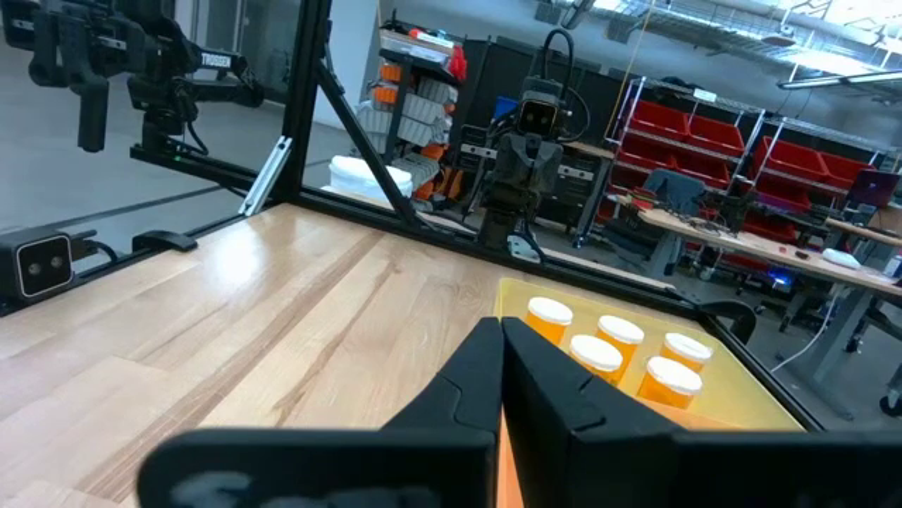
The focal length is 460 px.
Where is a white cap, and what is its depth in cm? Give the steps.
Position in the image: (596, 353)
Opposite edges: (571, 341), (620, 363)
Apparent size = √((620 - 571)² + (363 - 341)²) = 54 px
Physical size ≈ 4.4 cm
Distance from the camera = focal length × physical size / apparent size = 460 × 4.4 / 54 = 37.5 cm
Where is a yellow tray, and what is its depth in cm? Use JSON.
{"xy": [734, 401], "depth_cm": 44.0}
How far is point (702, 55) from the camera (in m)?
4.400
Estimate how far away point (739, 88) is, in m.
4.397
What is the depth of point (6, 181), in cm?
224.2
